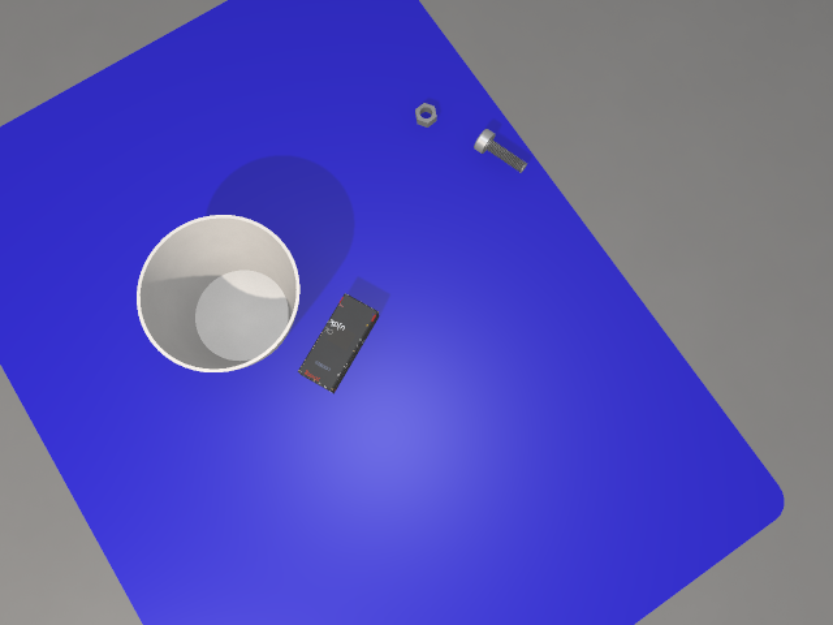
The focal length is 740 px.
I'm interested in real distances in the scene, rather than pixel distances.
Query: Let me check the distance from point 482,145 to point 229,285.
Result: 18.3 centimeters
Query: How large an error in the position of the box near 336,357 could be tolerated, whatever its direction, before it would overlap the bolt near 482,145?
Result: 12.5 centimeters
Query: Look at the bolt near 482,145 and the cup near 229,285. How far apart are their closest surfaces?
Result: 14.6 centimeters
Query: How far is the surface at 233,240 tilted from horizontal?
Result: 77 degrees
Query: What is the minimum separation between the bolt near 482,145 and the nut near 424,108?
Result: 3.2 centimeters
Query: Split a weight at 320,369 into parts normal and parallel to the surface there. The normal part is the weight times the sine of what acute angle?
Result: 90 degrees
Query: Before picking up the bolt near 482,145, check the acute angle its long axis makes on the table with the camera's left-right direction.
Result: 37 degrees
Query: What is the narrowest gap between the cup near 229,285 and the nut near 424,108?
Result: 13.4 centimeters
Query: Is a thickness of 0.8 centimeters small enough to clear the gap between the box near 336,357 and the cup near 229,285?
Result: yes
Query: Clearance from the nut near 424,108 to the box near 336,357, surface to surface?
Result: 12.7 centimeters
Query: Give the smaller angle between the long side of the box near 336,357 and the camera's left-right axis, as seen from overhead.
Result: 61 degrees
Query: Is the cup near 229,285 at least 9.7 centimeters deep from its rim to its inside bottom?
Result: no
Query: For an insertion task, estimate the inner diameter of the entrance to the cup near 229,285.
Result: 8.4 centimeters
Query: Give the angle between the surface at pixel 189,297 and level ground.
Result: 76 degrees
